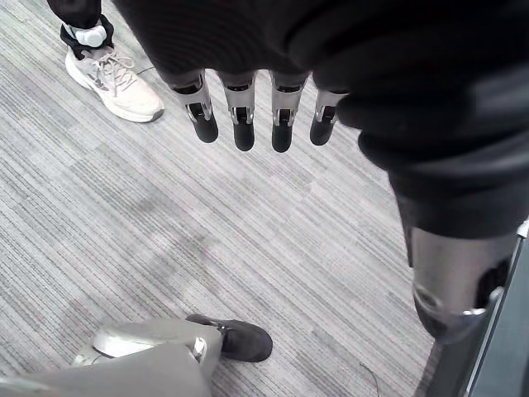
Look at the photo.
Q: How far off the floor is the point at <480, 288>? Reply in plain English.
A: The point at <480, 288> is 20.6 inches above the floor.
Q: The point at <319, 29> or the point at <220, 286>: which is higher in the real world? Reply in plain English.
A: Of the point at <319, 29> and the point at <220, 286>, the point at <319, 29> is higher.
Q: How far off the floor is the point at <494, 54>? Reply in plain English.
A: The point at <494, 54> is 22.3 inches above the floor.
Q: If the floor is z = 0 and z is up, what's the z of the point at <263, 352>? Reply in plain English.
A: Measured up from the floor, the point at <263, 352> is at 0.7 inches.
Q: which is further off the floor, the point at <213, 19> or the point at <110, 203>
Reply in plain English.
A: Of the point at <213, 19> and the point at <110, 203>, the point at <213, 19> is higher.
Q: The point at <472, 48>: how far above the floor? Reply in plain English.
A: Relative to the floor, the height of the point at <472, 48> is 22.2 inches.
